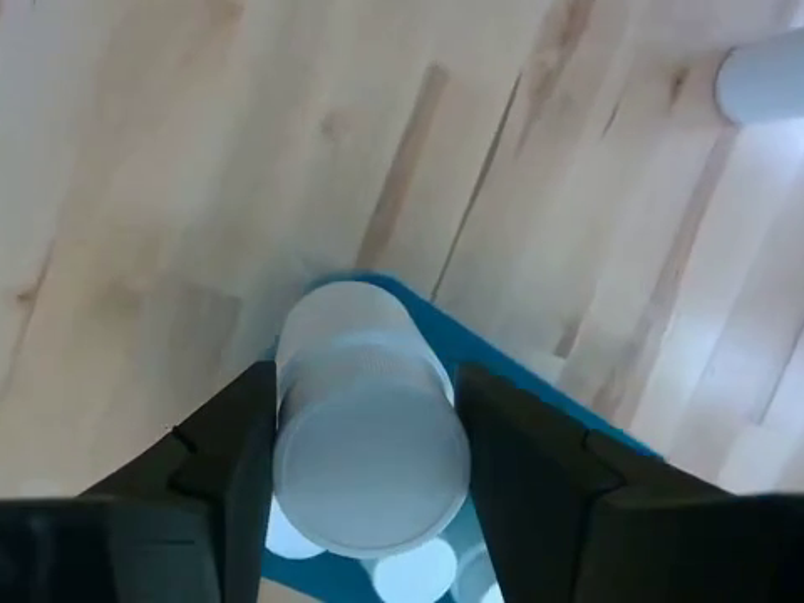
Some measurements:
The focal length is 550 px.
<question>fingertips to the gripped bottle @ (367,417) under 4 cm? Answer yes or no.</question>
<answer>Yes.</answer>
